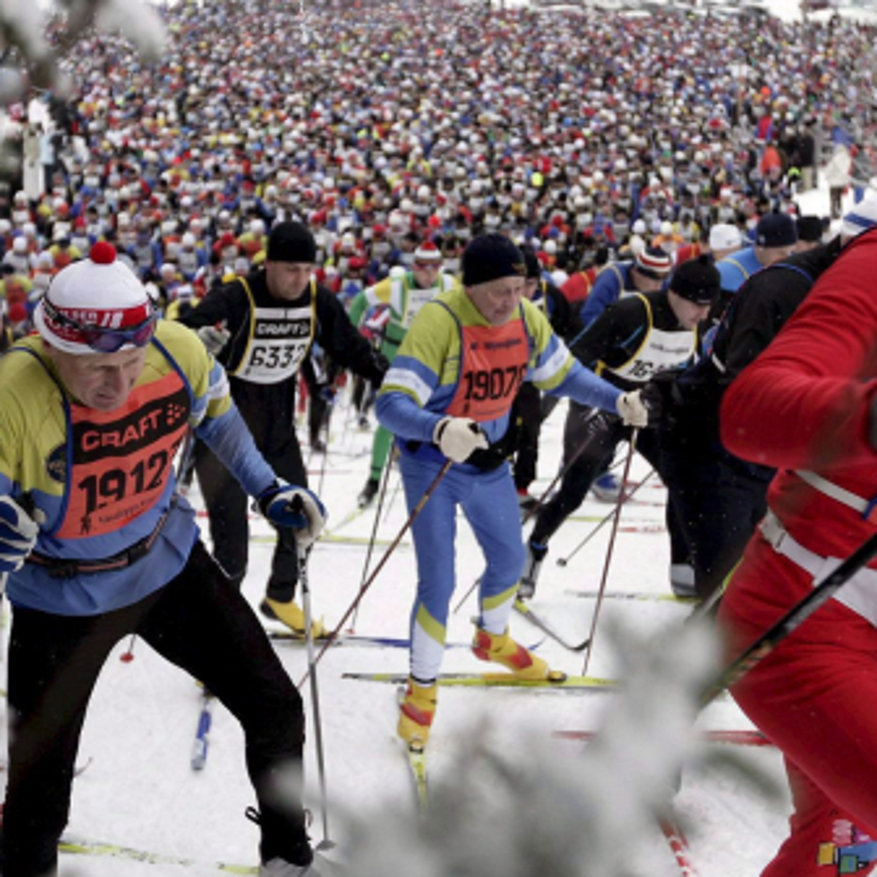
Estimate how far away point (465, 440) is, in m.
4.262
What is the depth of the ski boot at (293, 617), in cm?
598.0
